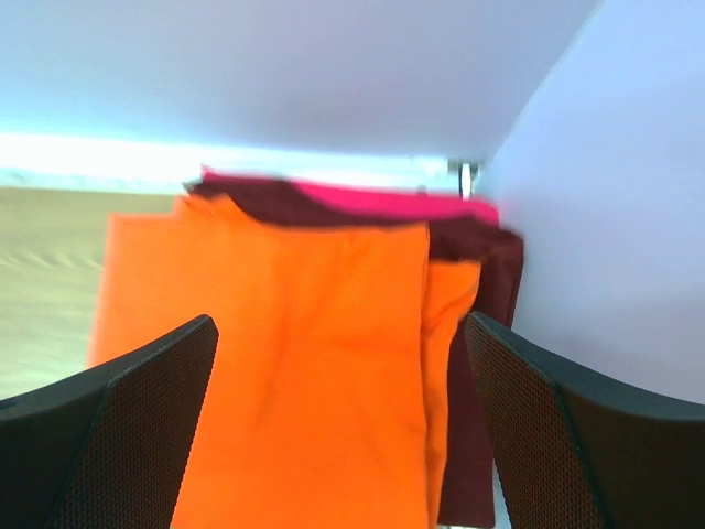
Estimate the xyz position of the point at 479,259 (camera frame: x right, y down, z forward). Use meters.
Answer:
(0.090, -0.006, 0.314)

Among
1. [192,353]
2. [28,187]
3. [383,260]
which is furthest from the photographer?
[28,187]

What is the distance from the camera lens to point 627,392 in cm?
8.0

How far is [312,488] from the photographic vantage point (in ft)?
0.865

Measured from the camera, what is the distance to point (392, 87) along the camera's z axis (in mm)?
310

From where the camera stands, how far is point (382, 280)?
31.4 cm

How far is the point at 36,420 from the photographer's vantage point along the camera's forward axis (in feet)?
0.222

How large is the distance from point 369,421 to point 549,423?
21.3 centimetres

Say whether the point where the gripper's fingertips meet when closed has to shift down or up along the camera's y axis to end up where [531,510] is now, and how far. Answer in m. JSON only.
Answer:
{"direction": "down", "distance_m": 0.036}

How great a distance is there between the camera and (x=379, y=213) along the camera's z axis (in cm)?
35.1

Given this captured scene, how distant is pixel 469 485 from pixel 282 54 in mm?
325

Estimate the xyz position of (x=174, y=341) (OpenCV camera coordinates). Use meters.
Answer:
(-0.049, 0.020, 0.119)

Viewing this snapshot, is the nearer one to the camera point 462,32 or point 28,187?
point 462,32

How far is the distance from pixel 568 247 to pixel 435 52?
0.153m

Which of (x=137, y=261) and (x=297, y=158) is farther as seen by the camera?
(x=297, y=158)

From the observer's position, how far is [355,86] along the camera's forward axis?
1.017 feet

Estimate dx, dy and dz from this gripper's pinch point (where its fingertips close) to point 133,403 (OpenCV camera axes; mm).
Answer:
(-44, 11, -53)

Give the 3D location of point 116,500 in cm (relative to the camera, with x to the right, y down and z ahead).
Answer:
(-4.9, 4.8, 8.9)

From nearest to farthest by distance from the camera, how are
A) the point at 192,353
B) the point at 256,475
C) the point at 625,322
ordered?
1. the point at 192,353
2. the point at 625,322
3. the point at 256,475

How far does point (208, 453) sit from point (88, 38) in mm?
268

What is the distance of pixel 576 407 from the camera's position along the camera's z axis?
0.252 feet

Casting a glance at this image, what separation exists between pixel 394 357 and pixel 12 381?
282mm

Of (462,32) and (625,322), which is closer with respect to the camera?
(625,322)

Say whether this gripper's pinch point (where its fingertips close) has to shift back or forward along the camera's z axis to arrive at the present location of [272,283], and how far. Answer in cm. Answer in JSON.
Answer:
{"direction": "forward", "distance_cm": 14.5}

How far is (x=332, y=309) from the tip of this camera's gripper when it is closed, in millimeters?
153

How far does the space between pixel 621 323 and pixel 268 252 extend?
0.218 m

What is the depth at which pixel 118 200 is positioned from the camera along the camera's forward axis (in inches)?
14.11
